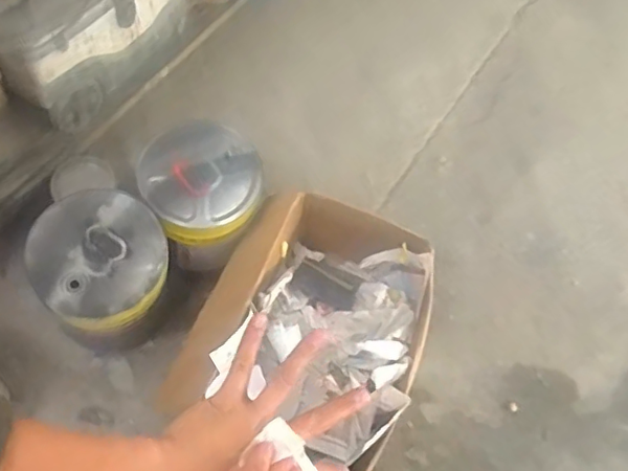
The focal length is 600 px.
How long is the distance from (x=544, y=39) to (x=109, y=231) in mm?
1672

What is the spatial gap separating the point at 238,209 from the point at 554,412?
869 millimetres

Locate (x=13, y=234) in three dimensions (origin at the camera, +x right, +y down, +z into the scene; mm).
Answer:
(-739, -2, 1426)

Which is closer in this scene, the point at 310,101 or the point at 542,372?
the point at 542,372

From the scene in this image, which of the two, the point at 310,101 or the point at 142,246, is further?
the point at 310,101

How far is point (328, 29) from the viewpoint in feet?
6.194

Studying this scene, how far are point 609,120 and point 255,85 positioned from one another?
111.1cm

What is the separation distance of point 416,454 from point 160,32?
1211mm

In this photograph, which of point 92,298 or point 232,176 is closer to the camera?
point 92,298

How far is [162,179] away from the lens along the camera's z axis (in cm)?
122.1

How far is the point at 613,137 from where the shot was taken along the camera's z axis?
73.69 inches

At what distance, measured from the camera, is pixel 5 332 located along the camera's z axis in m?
1.377

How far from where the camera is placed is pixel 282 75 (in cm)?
176.6

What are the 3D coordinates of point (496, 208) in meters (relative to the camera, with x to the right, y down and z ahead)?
(0.508, -0.077, 1.704)

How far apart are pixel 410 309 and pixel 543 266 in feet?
1.826

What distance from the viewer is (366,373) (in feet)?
3.676

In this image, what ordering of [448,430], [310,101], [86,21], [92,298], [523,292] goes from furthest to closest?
[310,101] > [523,292] > [448,430] > [86,21] > [92,298]

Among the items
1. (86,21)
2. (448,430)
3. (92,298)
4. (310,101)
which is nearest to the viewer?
(92,298)

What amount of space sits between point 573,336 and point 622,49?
1.139 metres

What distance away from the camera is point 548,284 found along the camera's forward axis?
1.574 metres

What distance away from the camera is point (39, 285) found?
3.582 ft

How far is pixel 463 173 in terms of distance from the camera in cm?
176.2

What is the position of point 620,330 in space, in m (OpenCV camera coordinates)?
(0.795, 0.244, 1.624)
